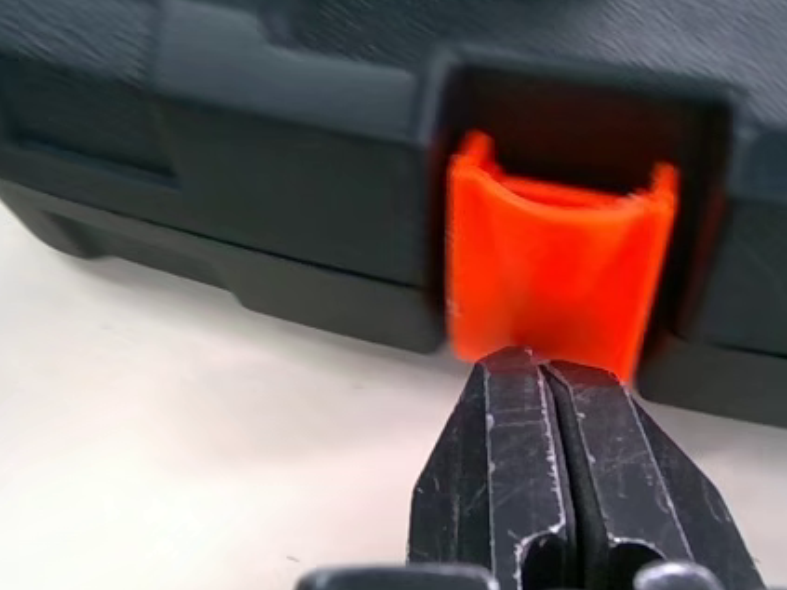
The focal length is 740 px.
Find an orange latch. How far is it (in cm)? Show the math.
Position in the image: (551, 265)
Edge pixels: (448, 242), (657, 277)
Size in pixels = sqrt((657 - 448)^2 + (277 - 242)^2) = 212 px
True size ≈ 2.9 cm
Distance = focal length * true size / size in pixels = 740 * 2.9 / 212 = 10.1 cm
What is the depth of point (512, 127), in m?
0.10
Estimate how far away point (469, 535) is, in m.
0.06
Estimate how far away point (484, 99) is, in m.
0.09
